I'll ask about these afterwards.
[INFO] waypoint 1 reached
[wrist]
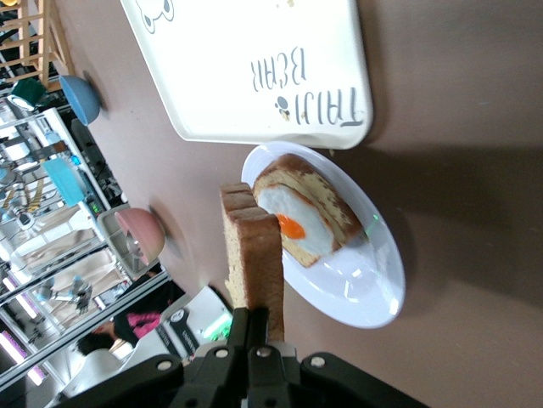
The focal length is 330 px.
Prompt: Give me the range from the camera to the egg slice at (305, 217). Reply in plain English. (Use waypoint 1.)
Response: 30 cm.

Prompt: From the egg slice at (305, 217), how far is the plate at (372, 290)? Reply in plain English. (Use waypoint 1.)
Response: 10 cm or so.

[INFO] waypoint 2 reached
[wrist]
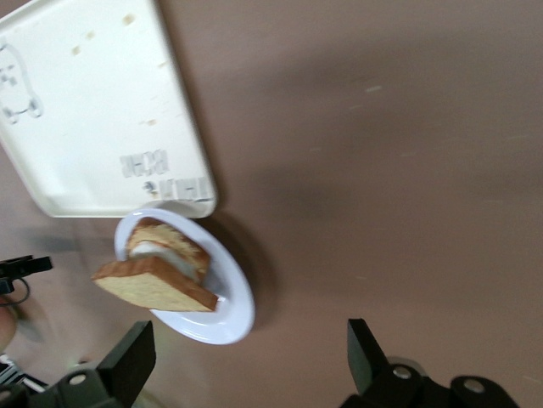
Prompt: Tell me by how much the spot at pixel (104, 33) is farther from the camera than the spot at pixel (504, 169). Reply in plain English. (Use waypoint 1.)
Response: 41 cm more distance.

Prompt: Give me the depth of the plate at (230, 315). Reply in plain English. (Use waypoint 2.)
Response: Depth: 45 cm.

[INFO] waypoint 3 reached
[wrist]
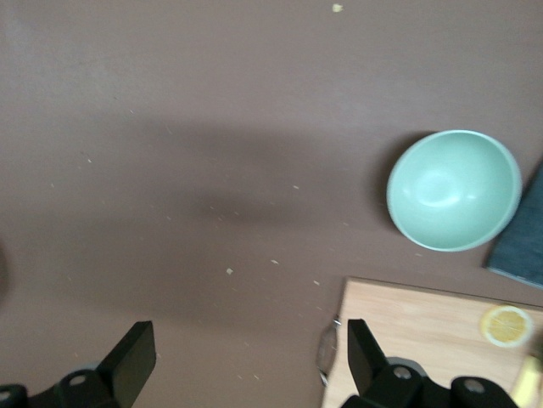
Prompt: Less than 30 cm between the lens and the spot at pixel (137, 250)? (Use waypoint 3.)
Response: Nope.

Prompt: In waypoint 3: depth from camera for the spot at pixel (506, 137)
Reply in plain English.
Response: 38 cm or so.

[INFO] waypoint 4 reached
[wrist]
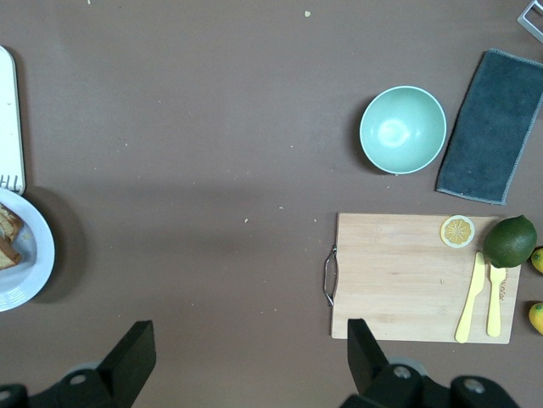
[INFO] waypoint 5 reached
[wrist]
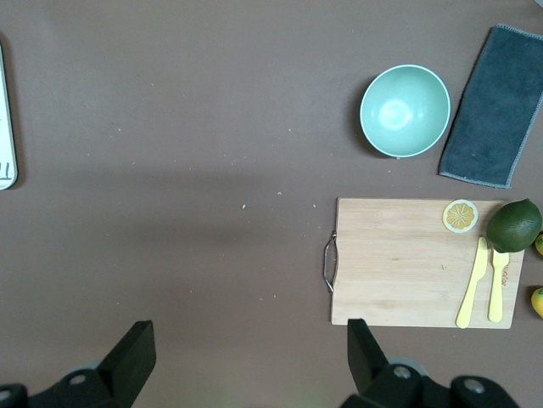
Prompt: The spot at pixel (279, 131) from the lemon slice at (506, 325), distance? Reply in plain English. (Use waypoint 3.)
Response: About 38 cm, straight-line.

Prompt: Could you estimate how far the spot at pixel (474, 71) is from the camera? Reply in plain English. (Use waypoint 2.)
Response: Somewhere near 23 cm.

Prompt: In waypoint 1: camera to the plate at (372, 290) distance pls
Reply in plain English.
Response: The plate at (372, 290) sits about 32 cm away.

